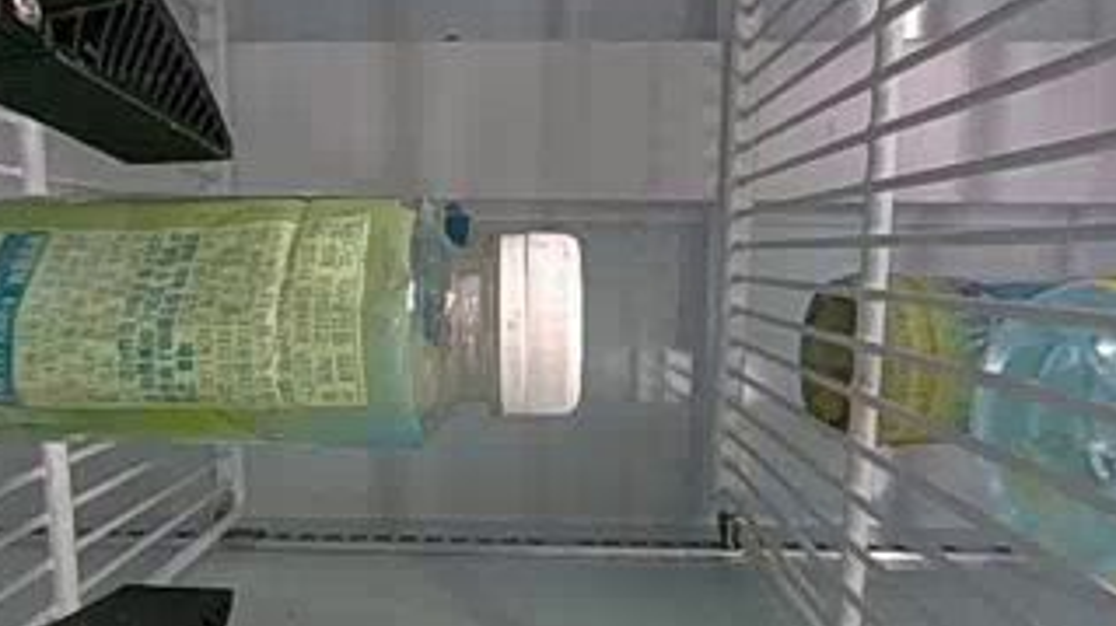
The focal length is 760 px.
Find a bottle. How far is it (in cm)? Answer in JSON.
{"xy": [166, 319], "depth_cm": 14.8}
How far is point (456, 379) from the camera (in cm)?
16.4
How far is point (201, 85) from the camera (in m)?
0.170
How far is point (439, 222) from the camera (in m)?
0.170
